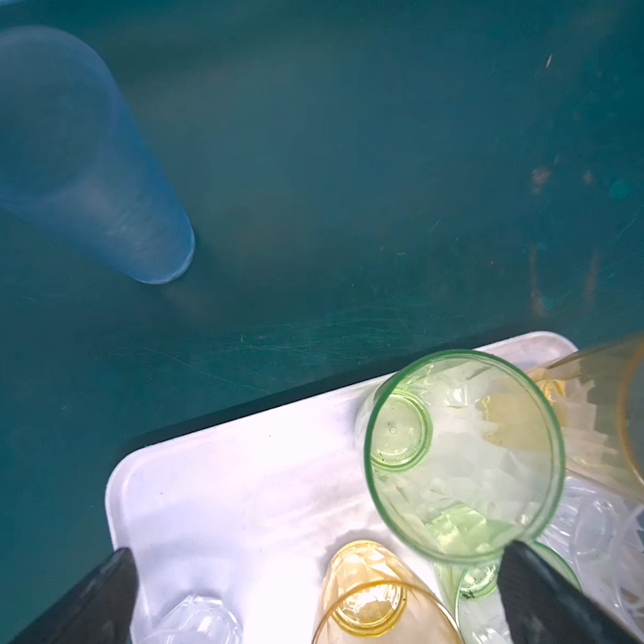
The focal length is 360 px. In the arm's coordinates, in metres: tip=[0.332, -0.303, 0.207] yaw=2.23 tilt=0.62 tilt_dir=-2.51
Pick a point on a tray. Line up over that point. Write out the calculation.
Tray: pixel (235, 506)
Spot straight below the gripper: (308, 462)
Gap right in the picture ≈ -0.056 m
Gap up in the picture ≈ -0.030 m
Picture right, in the arm's axes = (cos(yaw), sin(yaw)) = (cos(2.23), sin(2.23)) = (-0.612, 0.790)
Picture up, in the arm's axes = (-sin(yaw), cos(yaw)) = (-0.790, -0.612)
Move = gap right × picture right + gap up × picture up = -0.056 × (-0.612, 0.790) + (-0.030) × (-0.790, -0.612) = (0.058, -0.026) m
New position = tip + move = (0.332, -0.303) + (0.058, -0.026) = (0.390, -0.329) m
Length of the move = √(0.058² + (-0.026)²) = 0.064 m
Already lined up (within 0.02 m)? 0.064 ≥ 0.02, so no
